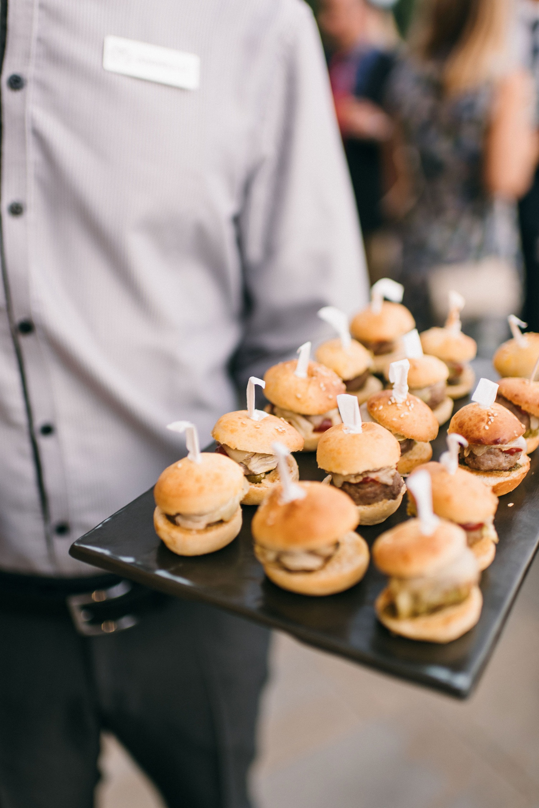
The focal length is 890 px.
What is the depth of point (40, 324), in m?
0.561
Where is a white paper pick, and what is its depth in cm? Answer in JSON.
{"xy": [423, 501], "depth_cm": 39.9}
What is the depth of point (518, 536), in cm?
46.7
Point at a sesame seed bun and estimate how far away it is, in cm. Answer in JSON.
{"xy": [304, 519], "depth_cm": 41.9}
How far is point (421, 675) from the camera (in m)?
0.382
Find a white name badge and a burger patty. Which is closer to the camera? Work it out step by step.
White name badge: at (152, 62), depth ≈ 57.1 cm
Burger patty: at (373, 489), depth ≈ 48.2 cm
Depths: 48.2 < 57.1
Closer to the camera: burger patty
